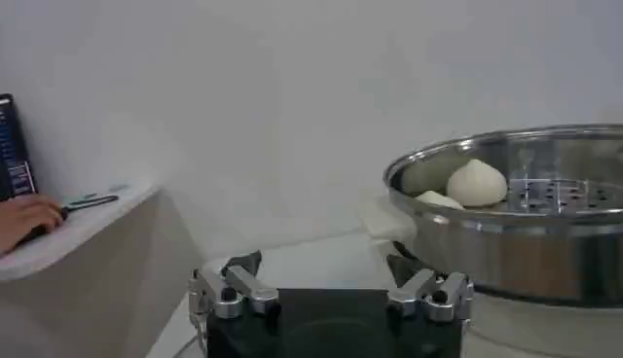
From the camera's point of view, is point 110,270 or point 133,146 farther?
point 110,270

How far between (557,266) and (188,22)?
715 mm

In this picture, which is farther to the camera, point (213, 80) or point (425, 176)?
point (213, 80)

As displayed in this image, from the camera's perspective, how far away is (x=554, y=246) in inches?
8.55

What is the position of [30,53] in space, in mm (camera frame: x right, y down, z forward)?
(-603, -273, 691)

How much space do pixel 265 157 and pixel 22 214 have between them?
0.434 meters

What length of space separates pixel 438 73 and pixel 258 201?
0.483m

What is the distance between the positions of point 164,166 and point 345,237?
451 millimetres

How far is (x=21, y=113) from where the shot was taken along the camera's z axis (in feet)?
2.395

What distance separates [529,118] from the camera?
0.672 meters

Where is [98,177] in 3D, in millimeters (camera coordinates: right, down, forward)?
(-505, -4, 765)

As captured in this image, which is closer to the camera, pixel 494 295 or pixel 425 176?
pixel 494 295

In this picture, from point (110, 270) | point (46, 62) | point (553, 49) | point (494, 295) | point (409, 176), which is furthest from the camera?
point (110, 270)

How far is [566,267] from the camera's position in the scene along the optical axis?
0.218 metres

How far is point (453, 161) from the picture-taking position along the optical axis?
465 millimetres

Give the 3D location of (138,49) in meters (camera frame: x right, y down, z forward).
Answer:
(-0.362, -0.276, 0.676)

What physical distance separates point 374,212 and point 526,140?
266 millimetres

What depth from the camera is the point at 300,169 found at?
732 millimetres

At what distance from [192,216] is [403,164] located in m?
0.552

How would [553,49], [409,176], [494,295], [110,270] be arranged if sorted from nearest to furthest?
[494,295], [409,176], [553,49], [110,270]

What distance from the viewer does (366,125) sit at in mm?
696

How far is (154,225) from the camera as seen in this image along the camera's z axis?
2.605 feet

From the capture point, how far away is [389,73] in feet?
2.173
